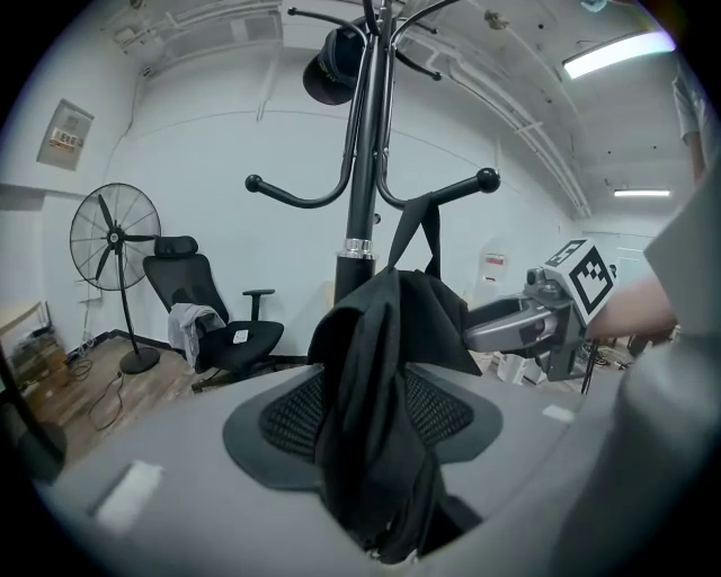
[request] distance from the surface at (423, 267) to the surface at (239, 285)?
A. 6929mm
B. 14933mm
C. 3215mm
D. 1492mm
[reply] D
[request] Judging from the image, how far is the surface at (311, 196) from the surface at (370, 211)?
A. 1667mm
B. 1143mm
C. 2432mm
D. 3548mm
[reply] B
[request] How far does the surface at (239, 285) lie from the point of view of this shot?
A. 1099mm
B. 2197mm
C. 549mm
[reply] A
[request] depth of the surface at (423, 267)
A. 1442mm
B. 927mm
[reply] A
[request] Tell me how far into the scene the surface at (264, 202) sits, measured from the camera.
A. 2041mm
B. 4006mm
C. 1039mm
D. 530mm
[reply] C
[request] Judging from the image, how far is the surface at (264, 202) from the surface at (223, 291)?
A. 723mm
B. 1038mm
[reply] A
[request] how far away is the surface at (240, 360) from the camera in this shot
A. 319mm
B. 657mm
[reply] B
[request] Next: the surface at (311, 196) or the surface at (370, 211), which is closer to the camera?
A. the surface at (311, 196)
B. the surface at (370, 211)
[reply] B
